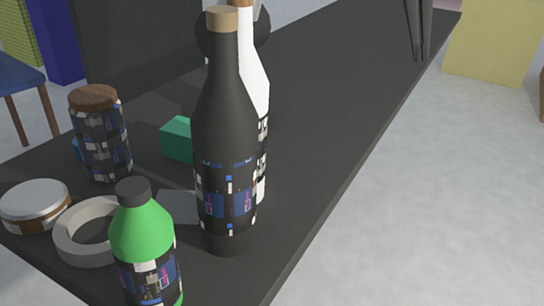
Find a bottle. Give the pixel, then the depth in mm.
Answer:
[224, 144], 396 mm

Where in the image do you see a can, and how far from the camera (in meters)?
[34,206], 0.507 meters

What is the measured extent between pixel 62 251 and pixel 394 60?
97.5 cm

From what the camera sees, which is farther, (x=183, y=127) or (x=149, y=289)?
(x=183, y=127)

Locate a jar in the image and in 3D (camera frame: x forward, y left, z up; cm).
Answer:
(100,132), at (54.8, 24.5, 2.9)

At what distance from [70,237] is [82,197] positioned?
0.279 ft

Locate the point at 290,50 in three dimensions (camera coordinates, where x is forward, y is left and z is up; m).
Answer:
(1.145, -0.055, 0.307)

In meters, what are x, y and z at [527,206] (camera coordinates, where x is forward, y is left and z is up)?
(1.605, -1.068, -0.222)

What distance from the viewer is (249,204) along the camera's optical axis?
464mm

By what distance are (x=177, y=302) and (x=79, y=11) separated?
1.392 m

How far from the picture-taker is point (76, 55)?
2300 millimetres

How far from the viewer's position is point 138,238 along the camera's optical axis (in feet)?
1.144

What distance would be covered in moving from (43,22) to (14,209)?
1.986 metres

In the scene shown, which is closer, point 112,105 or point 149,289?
point 149,289

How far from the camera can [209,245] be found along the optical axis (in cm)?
49.1

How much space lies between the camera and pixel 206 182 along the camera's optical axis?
432 mm

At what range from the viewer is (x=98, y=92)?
550 mm

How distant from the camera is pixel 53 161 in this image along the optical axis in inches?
25.41

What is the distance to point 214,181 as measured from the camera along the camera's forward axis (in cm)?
42.6

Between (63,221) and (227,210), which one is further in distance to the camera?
(63,221)
